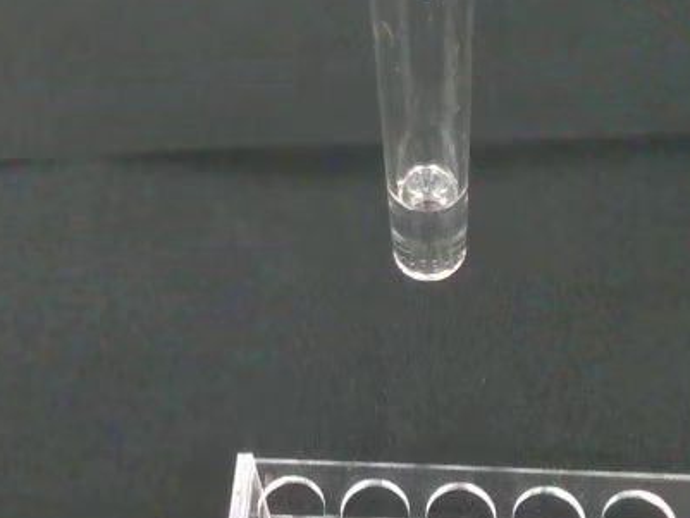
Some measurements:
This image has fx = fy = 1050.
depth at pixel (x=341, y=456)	15.3 inches
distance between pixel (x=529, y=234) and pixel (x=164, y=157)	6.9 inches
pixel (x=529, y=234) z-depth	17.7 inches
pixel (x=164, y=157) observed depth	19.6 inches
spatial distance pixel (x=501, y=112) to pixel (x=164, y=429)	8.6 inches
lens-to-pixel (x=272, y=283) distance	17.5 inches
